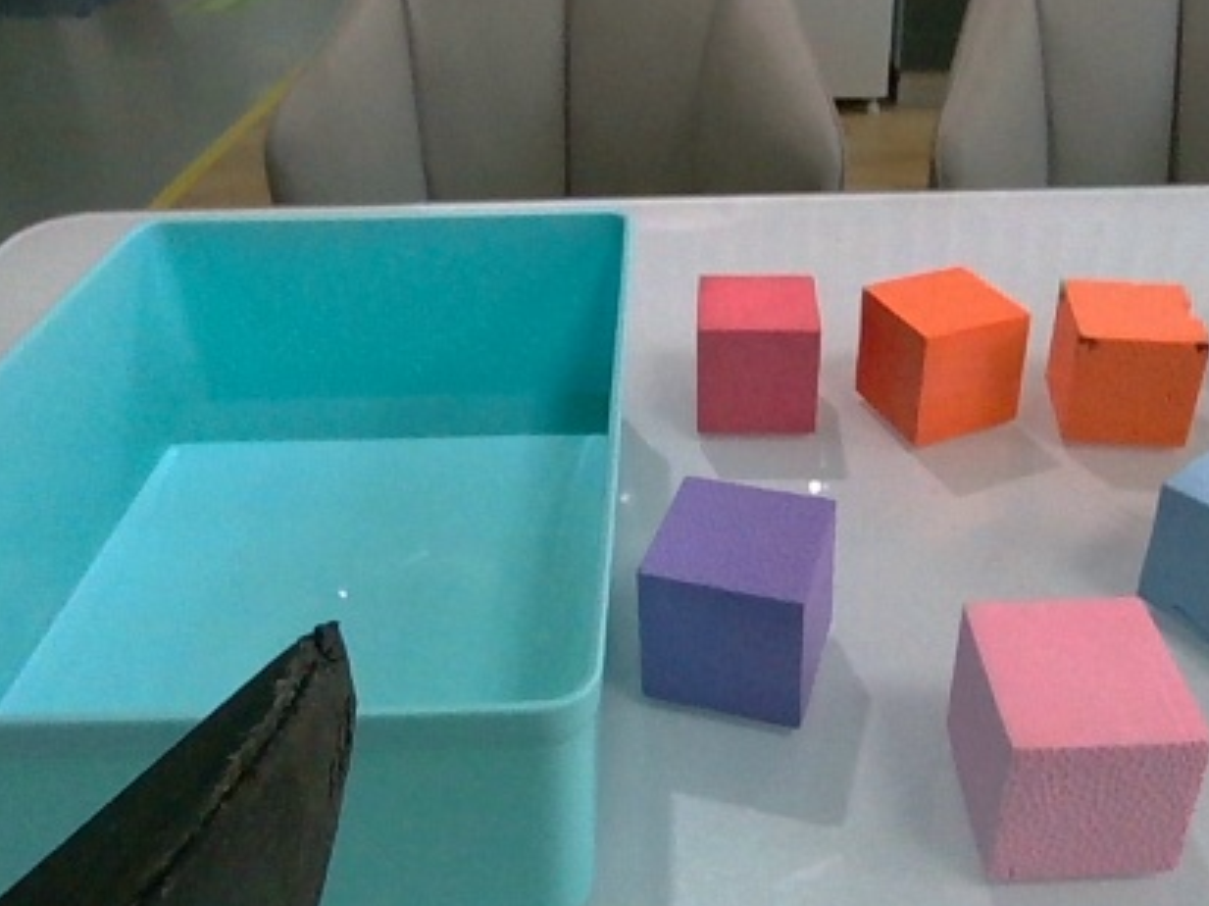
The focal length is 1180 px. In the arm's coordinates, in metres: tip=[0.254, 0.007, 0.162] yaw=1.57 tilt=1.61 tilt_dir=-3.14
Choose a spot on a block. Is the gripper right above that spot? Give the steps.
Block: at (1075, 716)
Spot straight below the gripper: below the picture
Offset right in the picture ≈ 0.109 m
Offset up in the picture ≈ 0.172 m
Picture right, in the arm's axes = (cos(yaw), sin(yaw)) = (cos(1.57), sin(1.57)) = (0.001, 1.000)
Picture up, in the arm's axes = (-sin(yaw), cos(yaw)) = (-1.000, 0.001)
Move = offset right * picture right + offset up * picture up = 0.109 * (0.001, 1.000) + 0.172 * (-1.000, 0.001) = (-0.172, 0.109) m
Goal = tip + move = (0.254, 0.007) + (-0.172, 0.109) = (0.082, 0.116) m
Length of the move = sqrt((-0.172)^2 + 0.109^2) = 0.204 m
Lined up (within 0.02 m)? 0.204 >= 0.02, so no
